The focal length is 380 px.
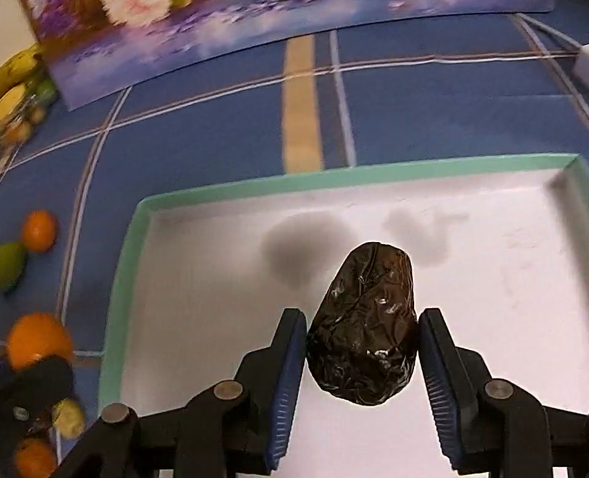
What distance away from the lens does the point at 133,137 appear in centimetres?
33.0

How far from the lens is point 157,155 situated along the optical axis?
306mm

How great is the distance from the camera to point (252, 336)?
21.3 centimetres

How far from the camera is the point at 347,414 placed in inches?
7.08

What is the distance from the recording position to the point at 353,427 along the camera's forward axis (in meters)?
0.176

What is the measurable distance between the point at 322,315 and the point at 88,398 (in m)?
0.208

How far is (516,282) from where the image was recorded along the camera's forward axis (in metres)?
0.186

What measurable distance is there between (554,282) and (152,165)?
307 mm

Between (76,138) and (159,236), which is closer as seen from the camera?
(159,236)

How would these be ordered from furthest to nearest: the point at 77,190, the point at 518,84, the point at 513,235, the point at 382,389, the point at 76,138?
the point at 76,138 → the point at 77,190 → the point at 518,84 → the point at 513,235 → the point at 382,389

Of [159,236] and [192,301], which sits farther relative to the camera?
[159,236]

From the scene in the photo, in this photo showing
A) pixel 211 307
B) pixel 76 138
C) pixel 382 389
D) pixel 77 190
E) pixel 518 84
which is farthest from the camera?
pixel 76 138

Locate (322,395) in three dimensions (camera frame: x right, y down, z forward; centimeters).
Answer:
(1.3, 8.3, 18.8)

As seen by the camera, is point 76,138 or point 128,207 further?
point 76,138

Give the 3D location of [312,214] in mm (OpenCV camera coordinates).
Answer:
(11, -15, 240)

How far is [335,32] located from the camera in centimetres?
33.7

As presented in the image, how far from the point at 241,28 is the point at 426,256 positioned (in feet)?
0.954

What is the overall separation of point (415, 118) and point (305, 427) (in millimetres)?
217

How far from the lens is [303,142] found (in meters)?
0.263

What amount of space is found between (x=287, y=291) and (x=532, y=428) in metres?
0.172

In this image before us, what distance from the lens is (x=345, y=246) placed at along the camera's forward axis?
22.4 centimetres

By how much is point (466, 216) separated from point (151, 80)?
1.168ft

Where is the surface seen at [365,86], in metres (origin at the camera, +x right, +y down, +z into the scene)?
(0.054, -0.122, 0.282)
